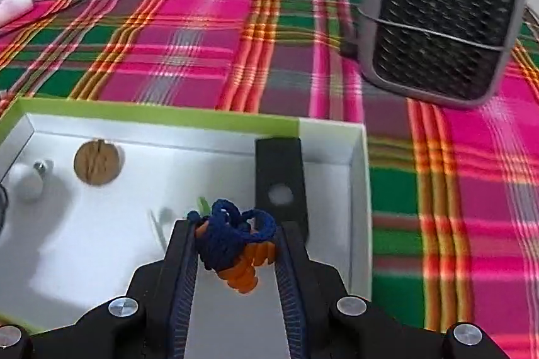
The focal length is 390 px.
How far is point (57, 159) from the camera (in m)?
0.254
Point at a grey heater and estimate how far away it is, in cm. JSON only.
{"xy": [442, 4], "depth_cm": 21.5}
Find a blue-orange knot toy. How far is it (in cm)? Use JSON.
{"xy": [232, 248], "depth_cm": 11.4}
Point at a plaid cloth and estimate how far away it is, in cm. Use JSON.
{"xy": [509, 226], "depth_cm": 19.3}
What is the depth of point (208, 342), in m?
0.166
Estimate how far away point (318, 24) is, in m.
0.364
